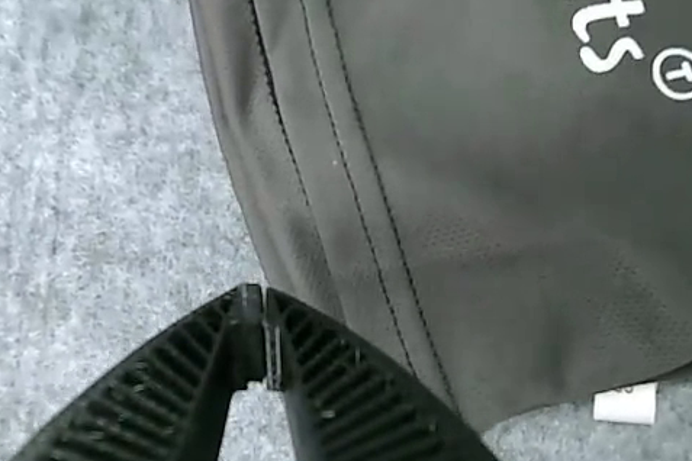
Operator: How far away from the viewer does the small white tag at pixel 628,402 sit? No need to be exact.
Robot: Maybe 15 cm.
